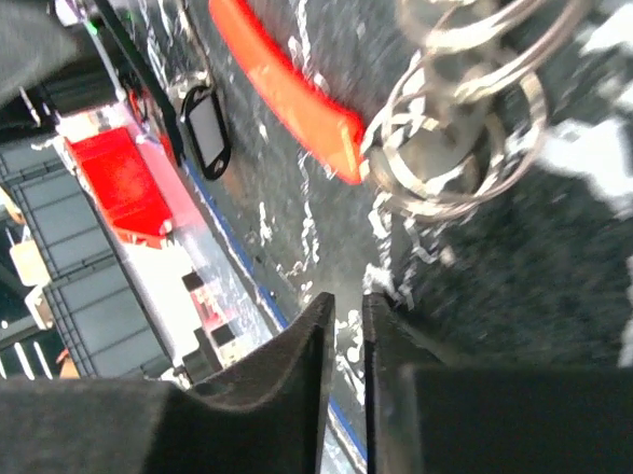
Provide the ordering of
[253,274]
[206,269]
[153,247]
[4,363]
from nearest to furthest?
[253,274] → [206,269] → [153,247] → [4,363]

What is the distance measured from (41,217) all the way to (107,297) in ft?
1.839

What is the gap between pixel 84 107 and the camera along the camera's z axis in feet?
1.270

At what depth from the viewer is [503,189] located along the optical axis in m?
0.078

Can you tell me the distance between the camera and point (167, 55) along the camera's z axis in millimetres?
259

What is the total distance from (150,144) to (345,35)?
47.8cm

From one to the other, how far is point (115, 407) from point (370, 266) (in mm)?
115

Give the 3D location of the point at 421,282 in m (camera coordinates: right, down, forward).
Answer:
(0.027, 0.012, 0.119)

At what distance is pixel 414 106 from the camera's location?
0.288 feet

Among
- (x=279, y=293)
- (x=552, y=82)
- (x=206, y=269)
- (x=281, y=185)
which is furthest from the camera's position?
(x=206, y=269)

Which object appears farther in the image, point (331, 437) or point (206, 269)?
point (206, 269)

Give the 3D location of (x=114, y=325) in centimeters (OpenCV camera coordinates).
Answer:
(-92.3, 41.3, 226.5)

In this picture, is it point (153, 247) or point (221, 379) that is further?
point (153, 247)

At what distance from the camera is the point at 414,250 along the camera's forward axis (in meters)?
0.115

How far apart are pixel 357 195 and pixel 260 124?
0.208 feet

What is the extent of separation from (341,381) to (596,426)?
22.6cm

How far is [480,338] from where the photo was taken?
0.345 ft

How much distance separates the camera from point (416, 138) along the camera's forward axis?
91 millimetres

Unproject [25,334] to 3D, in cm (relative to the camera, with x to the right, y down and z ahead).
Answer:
(-151.8, 51.5, 261.8)

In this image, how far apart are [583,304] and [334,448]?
0.324 meters

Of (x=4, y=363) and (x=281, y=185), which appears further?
(x=4, y=363)

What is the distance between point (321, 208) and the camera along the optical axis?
159mm

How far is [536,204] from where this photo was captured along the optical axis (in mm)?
72
